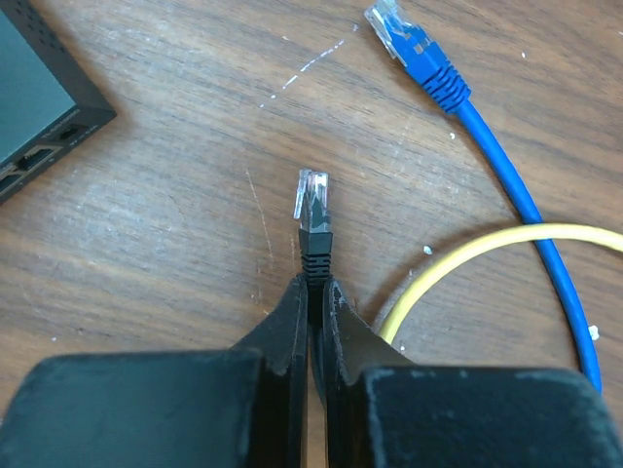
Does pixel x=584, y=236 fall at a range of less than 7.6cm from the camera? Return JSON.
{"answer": false}
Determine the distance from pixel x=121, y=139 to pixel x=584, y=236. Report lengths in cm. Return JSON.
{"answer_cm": 17.8}
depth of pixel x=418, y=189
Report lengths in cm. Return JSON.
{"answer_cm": 14.6}
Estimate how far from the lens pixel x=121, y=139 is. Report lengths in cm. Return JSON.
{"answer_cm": 14.0}
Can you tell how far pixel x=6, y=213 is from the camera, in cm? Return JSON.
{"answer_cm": 14.4}
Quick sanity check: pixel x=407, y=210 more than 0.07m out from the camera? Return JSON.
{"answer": true}
